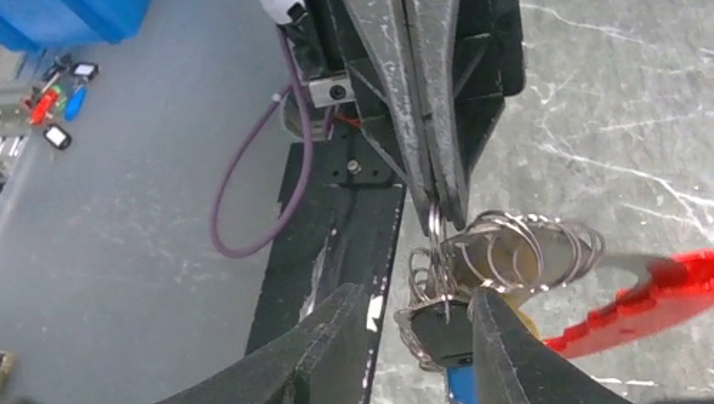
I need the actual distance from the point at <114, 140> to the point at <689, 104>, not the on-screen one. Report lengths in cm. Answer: 60.4
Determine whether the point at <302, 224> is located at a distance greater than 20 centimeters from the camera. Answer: yes
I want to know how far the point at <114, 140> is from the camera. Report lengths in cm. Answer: 74.3
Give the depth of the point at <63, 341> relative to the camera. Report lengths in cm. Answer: 63.9
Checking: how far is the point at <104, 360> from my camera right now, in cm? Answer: 60.9
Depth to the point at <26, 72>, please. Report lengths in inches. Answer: 34.6
